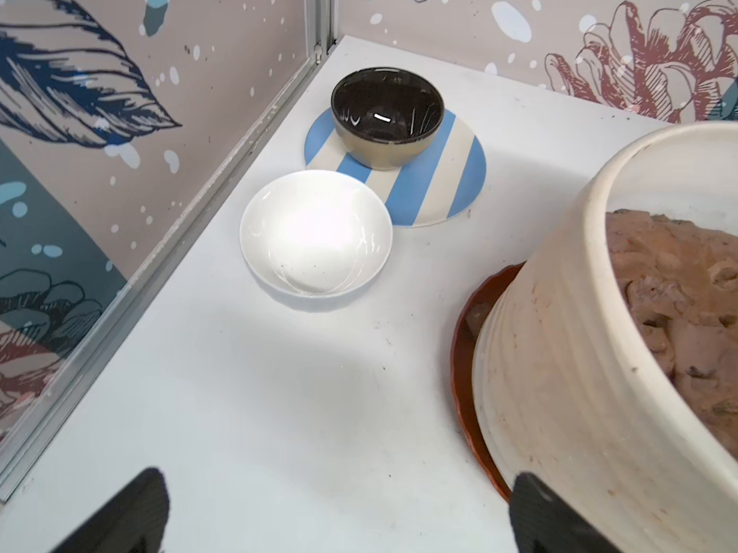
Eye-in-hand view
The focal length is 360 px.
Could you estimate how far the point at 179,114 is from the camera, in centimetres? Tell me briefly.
The camera is separated from the point at 179,114 by 35.6 centimetres.
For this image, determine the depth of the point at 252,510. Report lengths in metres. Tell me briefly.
Measured from the camera, the point at 252,510 is 0.233 metres away.
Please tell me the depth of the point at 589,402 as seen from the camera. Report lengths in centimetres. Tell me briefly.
The distance between the lens and the point at 589,402 is 14.5 centimetres.
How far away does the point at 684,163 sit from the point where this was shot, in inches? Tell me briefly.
The camera sees the point at 684,163 at a depth of 8.4 inches.
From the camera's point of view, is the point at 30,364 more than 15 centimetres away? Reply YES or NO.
YES
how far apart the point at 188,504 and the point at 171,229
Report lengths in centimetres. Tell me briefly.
distance from the point at 188,504 to the point at 171,229 is roughly 27.4 centimetres
